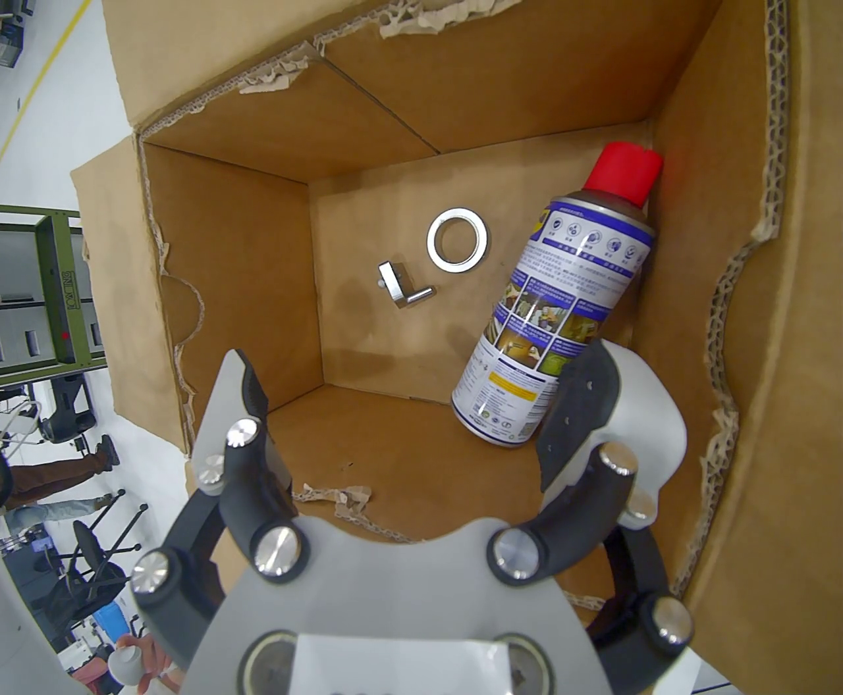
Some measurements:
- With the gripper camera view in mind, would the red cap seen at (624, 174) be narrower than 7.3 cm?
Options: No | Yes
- Yes
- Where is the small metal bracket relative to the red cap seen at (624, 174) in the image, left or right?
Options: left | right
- left
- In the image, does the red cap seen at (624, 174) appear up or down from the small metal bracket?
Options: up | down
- up
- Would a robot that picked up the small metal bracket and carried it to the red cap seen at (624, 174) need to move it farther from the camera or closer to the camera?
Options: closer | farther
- closer
